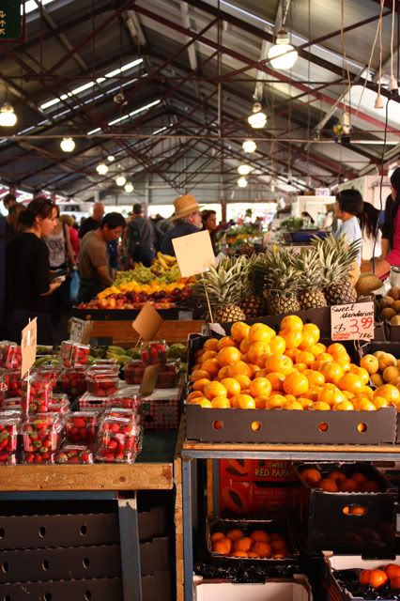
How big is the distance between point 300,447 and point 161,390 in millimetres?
763

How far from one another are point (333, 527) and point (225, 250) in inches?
308

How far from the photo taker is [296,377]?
7.00ft

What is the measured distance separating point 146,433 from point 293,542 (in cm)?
74

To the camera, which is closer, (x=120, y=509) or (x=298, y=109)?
(x=120, y=509)

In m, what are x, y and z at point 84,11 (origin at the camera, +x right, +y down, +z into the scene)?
(-2.08, -5.18, 11.60)

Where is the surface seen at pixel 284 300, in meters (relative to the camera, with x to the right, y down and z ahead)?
(0.37, 0.00, 2.85)

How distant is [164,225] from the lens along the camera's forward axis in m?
14.5

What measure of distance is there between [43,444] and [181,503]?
49cm

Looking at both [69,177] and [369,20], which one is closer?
[369,20]

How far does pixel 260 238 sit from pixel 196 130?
17.4m

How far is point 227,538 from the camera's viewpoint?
259 cm

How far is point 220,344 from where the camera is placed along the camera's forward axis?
8.29 ft

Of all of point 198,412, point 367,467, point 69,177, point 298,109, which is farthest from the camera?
point 69,177

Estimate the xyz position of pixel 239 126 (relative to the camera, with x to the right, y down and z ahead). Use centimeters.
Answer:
(117, -509, 1889)

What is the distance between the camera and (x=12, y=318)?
444cm

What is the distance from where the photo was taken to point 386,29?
8055 mm

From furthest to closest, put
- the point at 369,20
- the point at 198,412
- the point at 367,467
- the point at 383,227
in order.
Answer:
the point at 369,20, the point at 383,227, the point at 367,467, the point at 198,412

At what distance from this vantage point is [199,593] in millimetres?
2312

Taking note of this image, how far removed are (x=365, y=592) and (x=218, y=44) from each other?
10037mm

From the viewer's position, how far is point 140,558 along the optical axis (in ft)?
7.13

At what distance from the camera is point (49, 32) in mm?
11555

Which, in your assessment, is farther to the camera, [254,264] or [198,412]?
[254,264]
